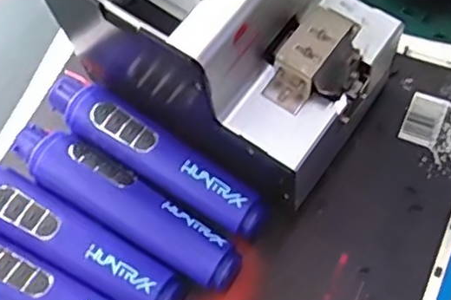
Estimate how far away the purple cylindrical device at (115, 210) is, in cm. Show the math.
Edges: (19, 135), (234, 275)
Physical size ≈ 17.0 cm
Apparent size = √((234 - 19)² + (275 - 135)²) = 257 px
Focal length ≈ 630 px
Depth = focal length · physical size / apparent size = 630 · 17.0 / 257 = 41.7 cm
